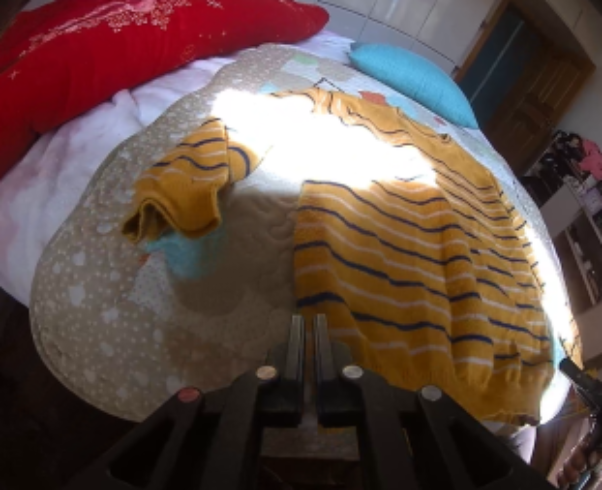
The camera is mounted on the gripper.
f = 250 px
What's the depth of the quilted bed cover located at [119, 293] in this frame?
13.2 cm

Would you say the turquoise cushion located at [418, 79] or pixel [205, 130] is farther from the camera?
the turquoise cushion located at [418, 79]

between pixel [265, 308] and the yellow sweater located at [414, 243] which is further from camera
the yellow sweater located at [414, 243]

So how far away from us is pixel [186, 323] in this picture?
13.9 cm

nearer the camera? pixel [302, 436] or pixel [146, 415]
pixel [146, 415]

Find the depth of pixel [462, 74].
188.3 cm

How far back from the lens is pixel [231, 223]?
18.8 cm

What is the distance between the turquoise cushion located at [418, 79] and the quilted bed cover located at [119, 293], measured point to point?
76.5 cm

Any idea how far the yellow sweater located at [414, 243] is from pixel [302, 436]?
19.8 cm

